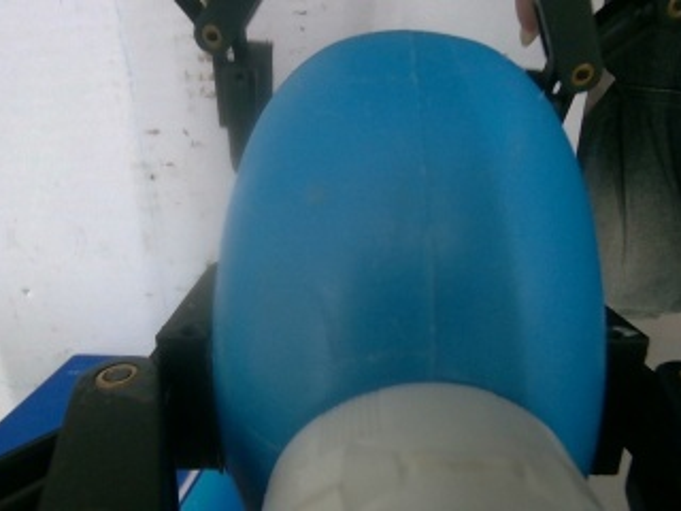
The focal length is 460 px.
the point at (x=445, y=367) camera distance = 65 mm
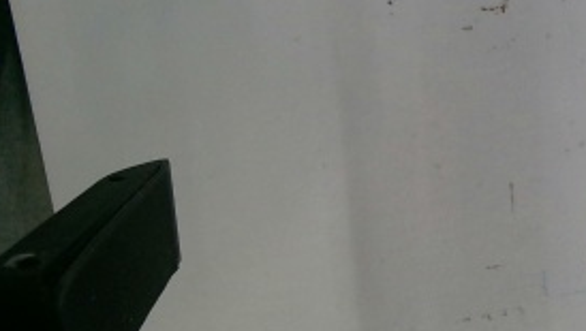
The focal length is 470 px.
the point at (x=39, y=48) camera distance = 245 mm
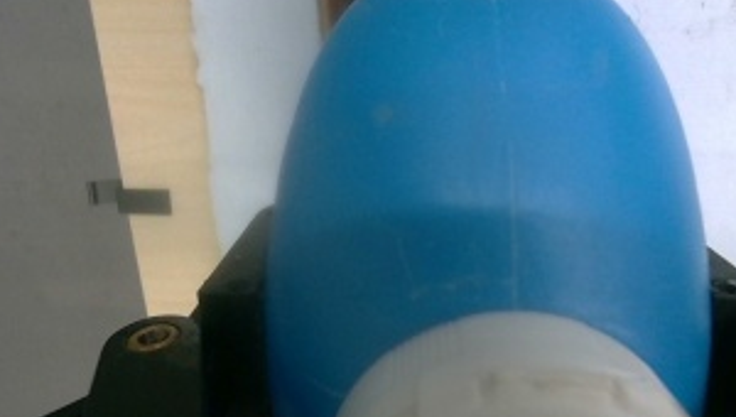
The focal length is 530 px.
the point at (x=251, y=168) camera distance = 415 mm
